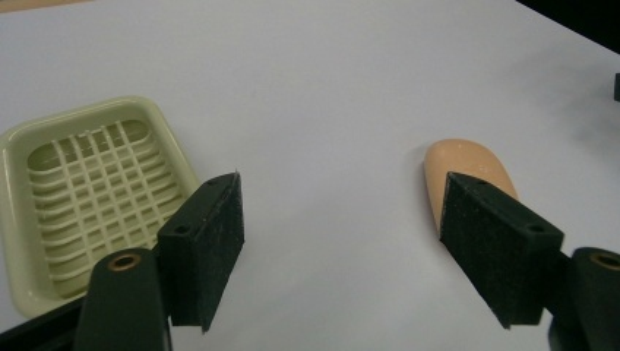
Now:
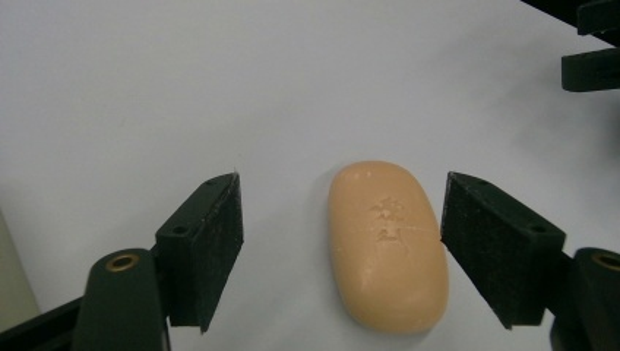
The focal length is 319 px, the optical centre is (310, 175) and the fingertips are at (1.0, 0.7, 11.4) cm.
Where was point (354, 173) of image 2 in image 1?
[447, 145]
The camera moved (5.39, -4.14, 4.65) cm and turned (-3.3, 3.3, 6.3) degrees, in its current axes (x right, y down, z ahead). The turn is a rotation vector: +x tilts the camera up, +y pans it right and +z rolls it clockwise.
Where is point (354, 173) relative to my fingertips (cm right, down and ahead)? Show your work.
In image 1: (447, 145)
Lens distortion: small
With the camera's turn undone = (447, 145) rotated by (3.3, -3.3, -6.3) degrees = (422, 114)
Disparity in x = 422 − 354 = 68 px
Pixels from centre = 422 − 310 = 112 px
Depth = (focal length × move right − pixels from centre × move ahead) / disparity = (319 × 5.39 − 112 × 4.65) / 68 = (1719.41 − 520.8) / 68 = 1198.61 / 68 = 17.6 cm
Right of the camera = (x − centre x) × depth / focal length = (354 − 310) × 17.6 / 319 = 2.4 cm
Down from the camera = (y − centre y) × depth / focal length = (173 − 175) × 17.6 / 319 = -0.1 cm
Offset = (right, down, depth) − fingertips = (2.4, -0.1, 17.6) − (1.0, 0.7, 11.4) = (1.4, -0.8, 6.2) cm
Would the fingertips close on that exact spot? no
